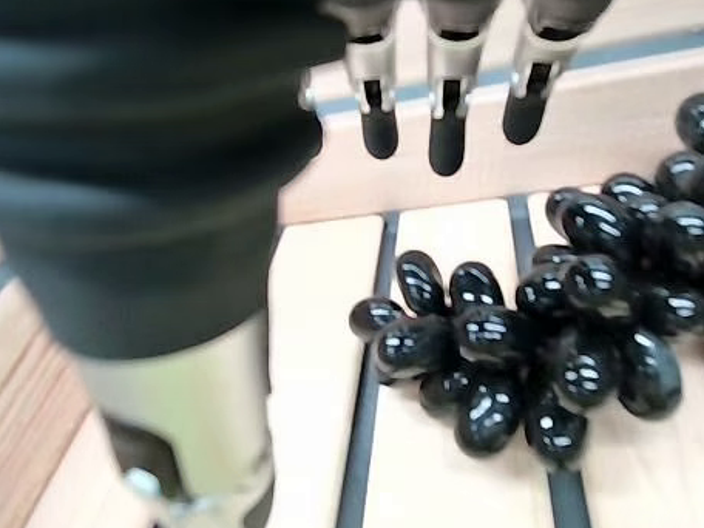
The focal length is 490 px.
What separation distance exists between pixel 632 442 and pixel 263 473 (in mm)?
125

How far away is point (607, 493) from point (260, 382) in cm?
12.2

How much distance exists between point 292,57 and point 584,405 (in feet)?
0.402

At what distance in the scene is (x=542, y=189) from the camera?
24.6 cm

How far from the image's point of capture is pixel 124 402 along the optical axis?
66mm

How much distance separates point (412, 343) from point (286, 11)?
0.127 meters

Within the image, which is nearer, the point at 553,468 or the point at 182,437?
the point at 182,437

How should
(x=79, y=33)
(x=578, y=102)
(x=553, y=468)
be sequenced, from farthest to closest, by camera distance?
(x=578, y=102) → (x=553, y=468) → (x=79, y=33)

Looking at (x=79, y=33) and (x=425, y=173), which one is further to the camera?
(x=425, y=173)

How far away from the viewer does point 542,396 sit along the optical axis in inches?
5.80

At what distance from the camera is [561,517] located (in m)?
0.140

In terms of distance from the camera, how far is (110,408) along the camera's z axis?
0.222ft

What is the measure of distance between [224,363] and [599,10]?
0.091m

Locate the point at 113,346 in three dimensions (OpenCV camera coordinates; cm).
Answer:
(-2.9, 1.0, 6.1)

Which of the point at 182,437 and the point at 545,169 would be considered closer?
the point at 182,437

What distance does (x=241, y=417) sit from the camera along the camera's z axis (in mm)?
74

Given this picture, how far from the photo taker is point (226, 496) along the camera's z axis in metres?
0.079

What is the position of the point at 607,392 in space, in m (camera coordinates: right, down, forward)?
(0.071, 0.036, 0.132)

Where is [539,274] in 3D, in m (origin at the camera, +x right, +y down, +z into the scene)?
(0.061, 0.003, 0.155)

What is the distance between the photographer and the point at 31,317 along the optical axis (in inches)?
8.17

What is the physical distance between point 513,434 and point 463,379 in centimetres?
2.3

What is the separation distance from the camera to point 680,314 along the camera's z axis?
0.457 ft

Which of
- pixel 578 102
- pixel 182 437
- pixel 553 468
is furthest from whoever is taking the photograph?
pixel 578 102
